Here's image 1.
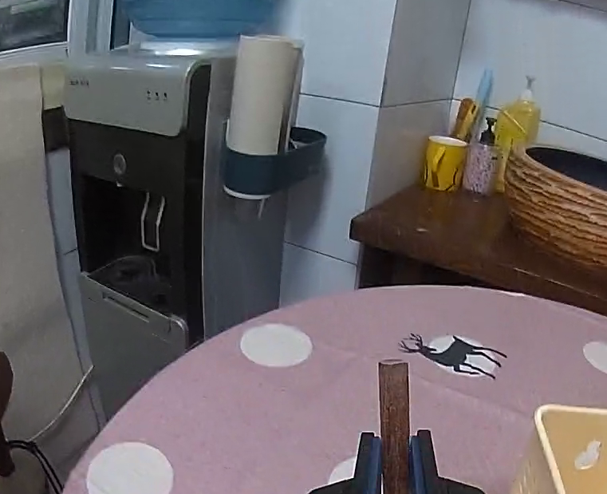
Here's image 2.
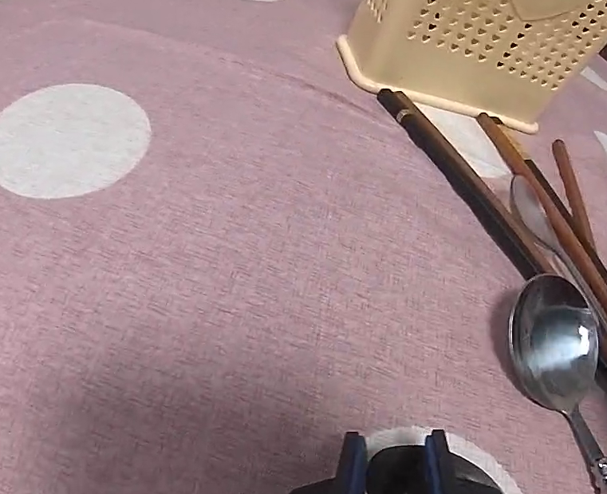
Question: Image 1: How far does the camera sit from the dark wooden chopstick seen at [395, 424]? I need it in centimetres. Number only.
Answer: 11.4

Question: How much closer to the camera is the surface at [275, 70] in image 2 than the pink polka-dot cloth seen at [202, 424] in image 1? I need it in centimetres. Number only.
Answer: 13.8

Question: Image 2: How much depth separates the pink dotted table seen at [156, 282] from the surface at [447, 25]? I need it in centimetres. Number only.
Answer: 8.3

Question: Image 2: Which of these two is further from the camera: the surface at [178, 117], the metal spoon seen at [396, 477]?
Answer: surface at [178, 117]

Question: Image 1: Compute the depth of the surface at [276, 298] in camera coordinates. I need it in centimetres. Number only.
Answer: 104.2

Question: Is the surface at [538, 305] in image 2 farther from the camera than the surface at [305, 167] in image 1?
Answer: nope

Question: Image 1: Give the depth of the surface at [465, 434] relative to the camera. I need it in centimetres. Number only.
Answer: 37.1

